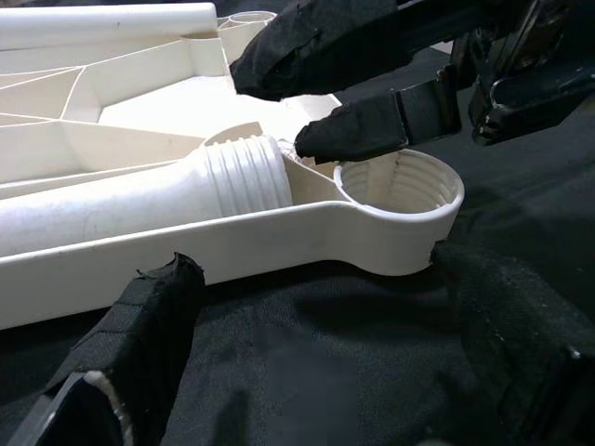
Seen from the camera, pixel (564, 256) lies at a depth of 17 centimeters.
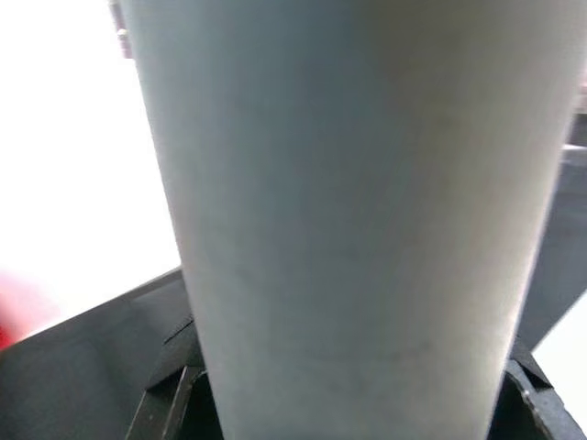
Seen from the camera, pixel (485, 120) lies at a depth of 4 centimeters.
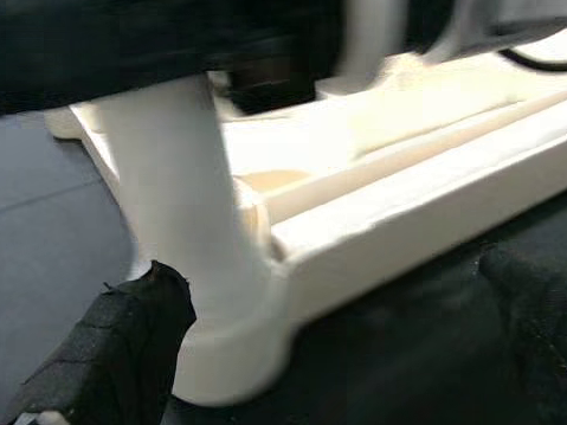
Seen from the camera, pixel (342, 398) lies at a depth of 18 centimeters.
